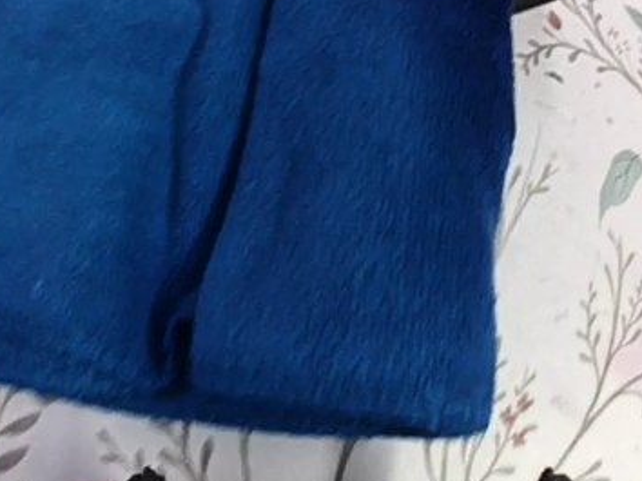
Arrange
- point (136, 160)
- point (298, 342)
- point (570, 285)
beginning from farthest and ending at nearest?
1. point (570, 285)
2. point (136, 160)
3. point (298, 342)

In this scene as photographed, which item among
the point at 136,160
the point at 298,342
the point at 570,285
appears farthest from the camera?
the point at 570,285

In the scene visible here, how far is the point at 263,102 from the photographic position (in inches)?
4.53

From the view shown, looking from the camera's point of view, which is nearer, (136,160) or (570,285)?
(136,160)

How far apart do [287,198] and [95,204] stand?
0.040 m

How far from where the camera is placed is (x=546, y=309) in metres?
0.142

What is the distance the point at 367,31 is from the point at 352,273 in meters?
0.046

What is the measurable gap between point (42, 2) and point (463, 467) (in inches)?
5.57

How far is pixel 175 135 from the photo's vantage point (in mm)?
124

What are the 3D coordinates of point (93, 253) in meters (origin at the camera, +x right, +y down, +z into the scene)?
(-0.044, 0.003, 0.114)

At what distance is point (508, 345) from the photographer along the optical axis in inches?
5.42

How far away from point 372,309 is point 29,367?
0.223 feet

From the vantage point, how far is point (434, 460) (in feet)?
0.419

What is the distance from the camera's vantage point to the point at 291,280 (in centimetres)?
10.0

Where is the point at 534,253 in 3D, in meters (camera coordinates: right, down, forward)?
(0.052, 0.004, 0.145)

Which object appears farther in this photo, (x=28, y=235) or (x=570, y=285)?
(x=570, y=285)

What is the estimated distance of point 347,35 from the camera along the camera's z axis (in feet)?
0.365

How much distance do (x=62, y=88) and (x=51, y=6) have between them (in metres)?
0.022

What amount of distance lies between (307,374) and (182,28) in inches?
3.20

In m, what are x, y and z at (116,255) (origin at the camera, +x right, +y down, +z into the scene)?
(-0.039, 0.003, 0.115)

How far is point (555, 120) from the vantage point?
0.513 feet

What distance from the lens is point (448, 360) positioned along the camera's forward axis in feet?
0.306
